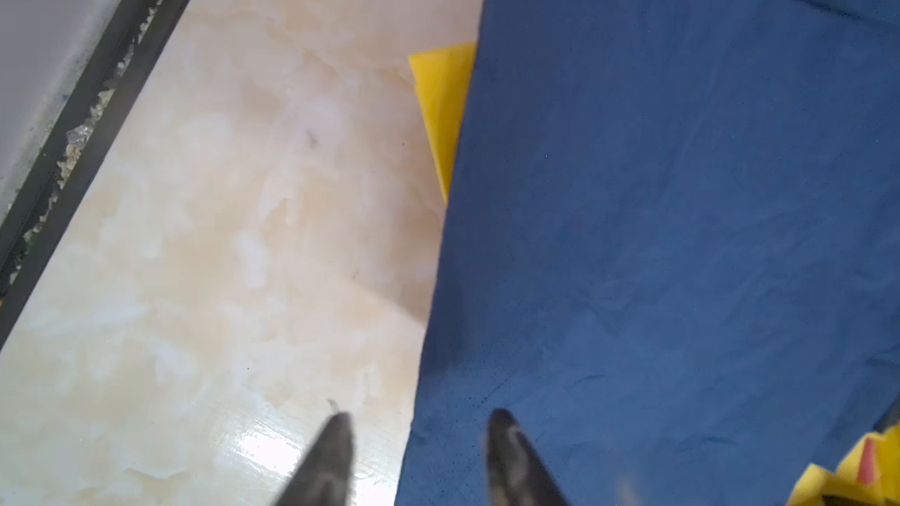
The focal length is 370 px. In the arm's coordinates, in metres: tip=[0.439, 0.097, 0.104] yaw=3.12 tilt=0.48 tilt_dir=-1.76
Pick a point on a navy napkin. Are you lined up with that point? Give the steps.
Navy napkin: pixel (685, 196)
Going straight down, the gripper lands at: (395, 335)
Offset right in the image ≈ 0.099 m
Offset up in the image ≈ 0.060 m
Image right, in the arm's axes = (cos(yaw), sin(yaw)) = (cos(3.12), sin(3.12)) = (-1.000, 0.022)
Image up, in the arm's axes = (-sin(yaw), cos(yaw)) = (-0.022, -1.000)
Move = offset right · image right + offset up · image up = 0.099 · (-1.000, 0.022) + 0.060 · (-0.022, -1.000) = (-0.100, -0.058) m
Goal = tip + move = (0.439, 0.097) + (-0.100, -0.058) = (0.339, 0.039) m
Length of the move = √((-0.100)² + (-0.058)²) = 0.116 m
Lined up (within 0.02 m)? 0.116 ≥ 0.02, so no
